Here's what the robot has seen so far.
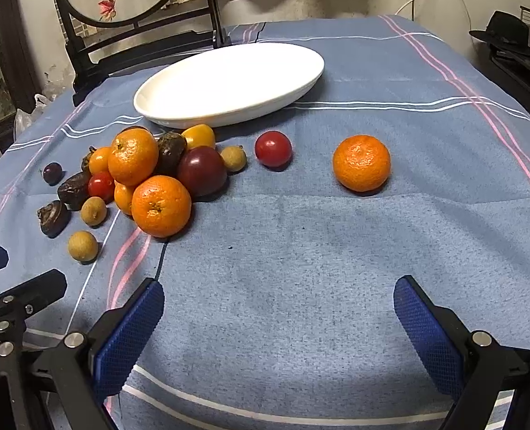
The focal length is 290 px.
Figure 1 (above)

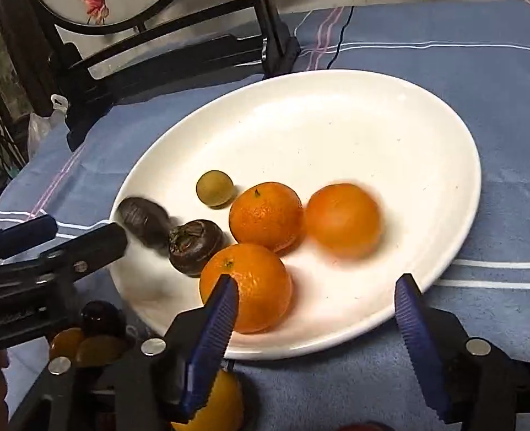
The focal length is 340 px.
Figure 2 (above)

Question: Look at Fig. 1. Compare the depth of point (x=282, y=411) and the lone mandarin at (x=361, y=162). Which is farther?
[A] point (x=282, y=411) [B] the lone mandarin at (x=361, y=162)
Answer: B

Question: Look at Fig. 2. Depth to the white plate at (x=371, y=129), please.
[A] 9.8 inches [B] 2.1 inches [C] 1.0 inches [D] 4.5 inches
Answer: A

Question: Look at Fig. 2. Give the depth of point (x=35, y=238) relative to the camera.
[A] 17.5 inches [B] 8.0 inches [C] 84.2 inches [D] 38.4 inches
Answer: B

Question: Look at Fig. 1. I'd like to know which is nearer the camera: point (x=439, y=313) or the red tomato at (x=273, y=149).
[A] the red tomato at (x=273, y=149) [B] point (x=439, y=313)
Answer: B

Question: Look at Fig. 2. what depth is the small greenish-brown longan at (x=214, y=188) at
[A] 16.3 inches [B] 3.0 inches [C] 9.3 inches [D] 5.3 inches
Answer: C

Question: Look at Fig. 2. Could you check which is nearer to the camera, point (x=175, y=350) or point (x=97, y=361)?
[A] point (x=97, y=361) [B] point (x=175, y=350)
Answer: B

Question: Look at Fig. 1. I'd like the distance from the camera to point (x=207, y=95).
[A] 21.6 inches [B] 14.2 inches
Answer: B

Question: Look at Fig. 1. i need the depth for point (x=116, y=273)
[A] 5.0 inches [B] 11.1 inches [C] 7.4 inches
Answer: C

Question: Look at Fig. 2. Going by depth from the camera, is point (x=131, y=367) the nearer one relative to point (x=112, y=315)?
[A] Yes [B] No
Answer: A

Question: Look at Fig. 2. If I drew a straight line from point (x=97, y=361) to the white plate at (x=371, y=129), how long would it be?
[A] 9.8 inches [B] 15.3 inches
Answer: A

